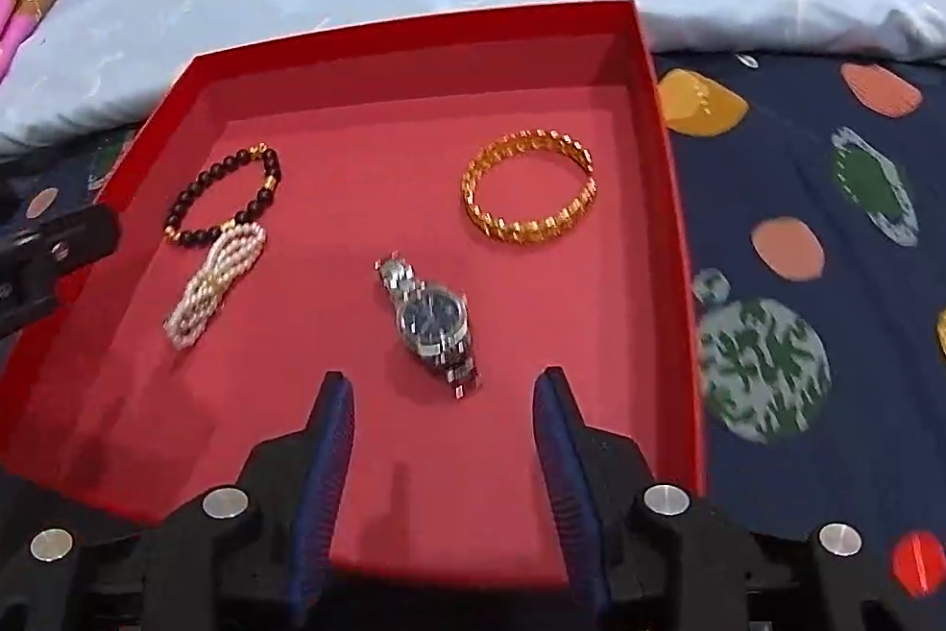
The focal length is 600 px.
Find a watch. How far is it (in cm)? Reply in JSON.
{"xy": [430, 315], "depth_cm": 19.6}
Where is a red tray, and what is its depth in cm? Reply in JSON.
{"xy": [377, 115], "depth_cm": 30.4}
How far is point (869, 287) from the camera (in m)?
0.181
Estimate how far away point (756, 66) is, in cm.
26.9
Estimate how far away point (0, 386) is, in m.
0.178
